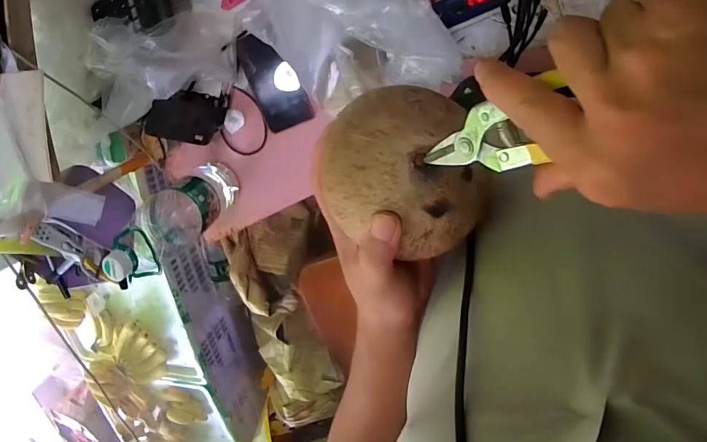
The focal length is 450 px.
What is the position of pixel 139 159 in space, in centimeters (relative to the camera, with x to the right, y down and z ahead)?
(-33.8, -8.7, 64.7)

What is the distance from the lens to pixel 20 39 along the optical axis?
15.34 inches

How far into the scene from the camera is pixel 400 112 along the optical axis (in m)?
0.287

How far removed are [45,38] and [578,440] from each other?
2.661 feet

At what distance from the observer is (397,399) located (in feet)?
1.224

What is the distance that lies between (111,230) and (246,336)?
3.864ft

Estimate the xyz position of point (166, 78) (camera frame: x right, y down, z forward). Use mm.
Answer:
(-240, -174, 513)

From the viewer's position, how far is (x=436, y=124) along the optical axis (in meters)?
0.284

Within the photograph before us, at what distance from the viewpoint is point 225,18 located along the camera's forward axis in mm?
633

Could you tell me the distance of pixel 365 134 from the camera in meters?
0.290

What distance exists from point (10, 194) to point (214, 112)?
34.9cm

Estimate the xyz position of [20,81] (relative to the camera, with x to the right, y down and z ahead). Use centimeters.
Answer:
(-37.7, -13.9, 38.2)

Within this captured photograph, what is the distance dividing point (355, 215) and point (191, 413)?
1351mm

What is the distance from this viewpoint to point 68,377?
228.0 centimetres

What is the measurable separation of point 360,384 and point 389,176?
21.0 centimetres

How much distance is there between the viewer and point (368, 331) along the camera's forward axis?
0.366 metres

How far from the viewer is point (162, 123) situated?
619 millimetres
